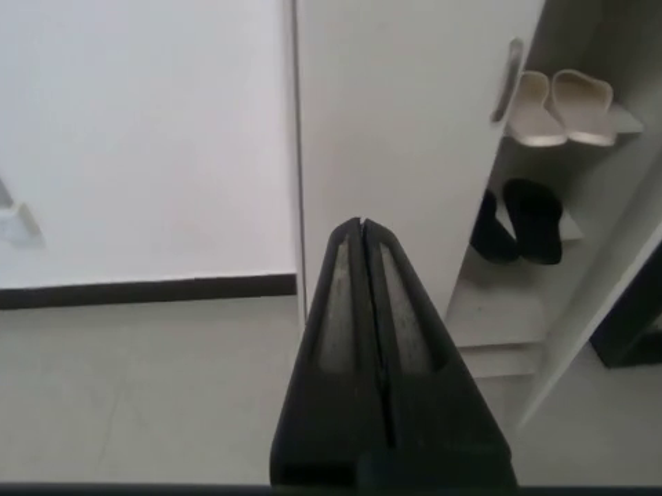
(1) How far into the scene is the spot at pixel (567,299), counting from the camera (millimeters)?
Solution: 803
(2) Say the depth of the pale grey floor at (120,386). Report lengths in millimeters.
Solution: 909
(3) How far from the camera would you say the spot at pixel (326,200) is (millimeters)?
Solution: 555
(4) Judge whether the spot at pixel (203,403) lies more than 590 mm away from the camera.
Solution: yes
(5) Guess how far the spot at pixel (88,193) is from the lens. Report lengths in millimeters.
Solution: 839
